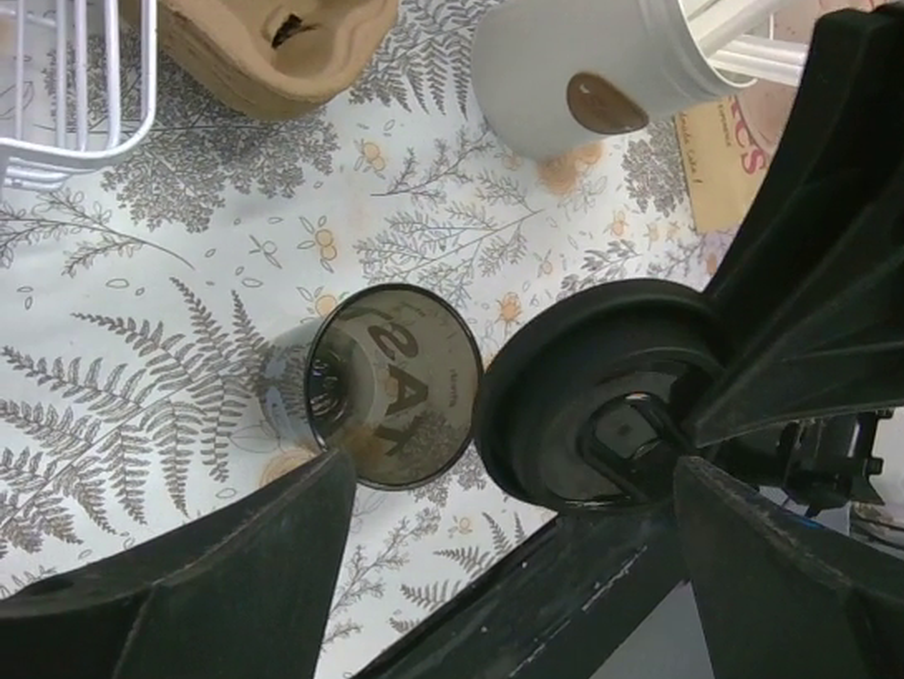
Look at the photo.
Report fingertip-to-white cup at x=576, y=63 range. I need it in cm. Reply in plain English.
The white cup at x=576, y=63 lies roughly 30 centimetres from the fingertips.
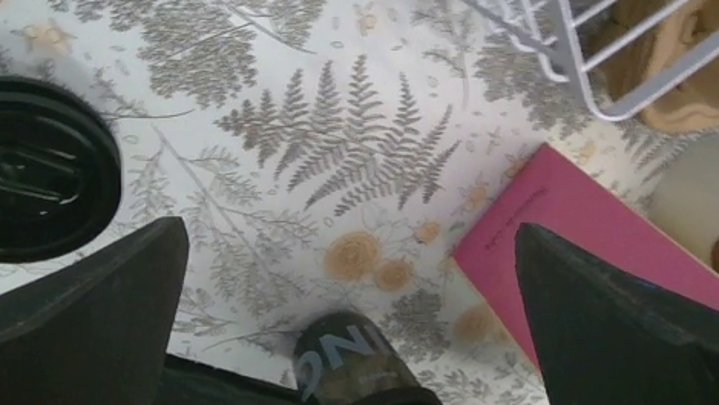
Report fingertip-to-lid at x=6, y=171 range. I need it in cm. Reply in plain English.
The lid at x=6, y=171 lies roughly 20 centimetres from the fingertips.
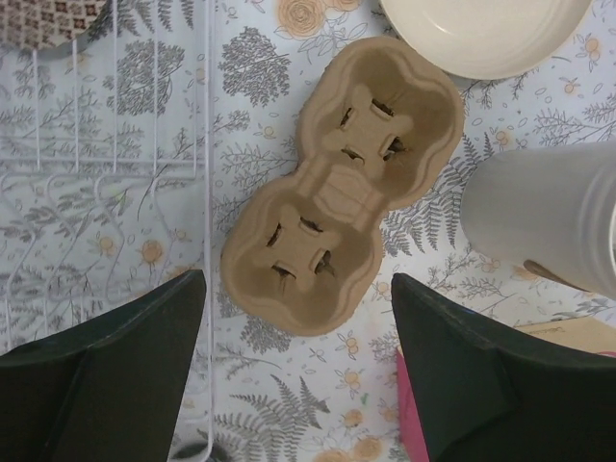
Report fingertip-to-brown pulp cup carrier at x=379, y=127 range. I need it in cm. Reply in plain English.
The brown pulp cup carrier at x=379, y=127 lies roughly 19 centimetres from the fingertips.
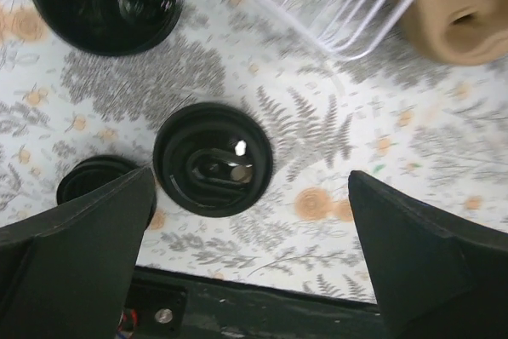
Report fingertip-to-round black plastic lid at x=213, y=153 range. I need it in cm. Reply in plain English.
The round black plastic lid at x=213, y=153 lies roughly 9 centimetres from the fingertips.
